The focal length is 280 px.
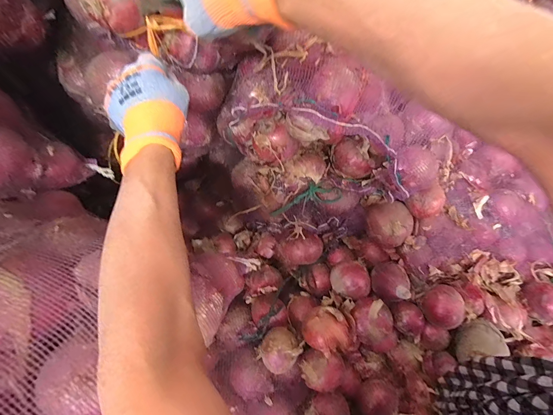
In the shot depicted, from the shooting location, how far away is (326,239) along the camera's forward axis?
653 mm

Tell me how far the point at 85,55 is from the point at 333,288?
2.106 ft

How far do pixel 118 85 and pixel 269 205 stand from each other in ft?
1.108

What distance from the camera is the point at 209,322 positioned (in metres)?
0.326

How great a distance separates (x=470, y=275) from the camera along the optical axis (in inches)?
23.90

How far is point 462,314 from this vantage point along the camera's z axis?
1.774ft

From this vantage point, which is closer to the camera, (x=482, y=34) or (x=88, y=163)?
(x=482, y=34)

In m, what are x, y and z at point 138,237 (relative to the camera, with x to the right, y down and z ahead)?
(-0.102, 0.023, 0.207)

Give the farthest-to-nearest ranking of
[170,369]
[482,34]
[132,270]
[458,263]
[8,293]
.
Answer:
[458,263], [8,293], [132,270], [170,369], [482,34]

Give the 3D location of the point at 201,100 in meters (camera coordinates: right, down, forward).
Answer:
(-0.132, -0.188, 0.493)

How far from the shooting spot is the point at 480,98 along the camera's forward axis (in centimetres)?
15.3

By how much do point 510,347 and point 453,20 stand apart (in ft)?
2.308

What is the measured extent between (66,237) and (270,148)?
325mm

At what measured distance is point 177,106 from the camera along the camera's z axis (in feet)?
0.967

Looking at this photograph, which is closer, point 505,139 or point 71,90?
point 505,139

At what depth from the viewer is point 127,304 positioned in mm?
177

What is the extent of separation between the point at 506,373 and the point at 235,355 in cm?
45.1

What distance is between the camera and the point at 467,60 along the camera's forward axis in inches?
5.70

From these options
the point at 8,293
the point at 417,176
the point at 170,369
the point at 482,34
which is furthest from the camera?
the point at 417,176

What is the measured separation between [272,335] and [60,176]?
44.9 centimetres

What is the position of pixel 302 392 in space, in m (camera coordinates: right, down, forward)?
(0.053, 0.379, 0.575)

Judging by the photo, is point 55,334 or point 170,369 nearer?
point 170,369

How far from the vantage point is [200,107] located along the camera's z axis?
0.502m
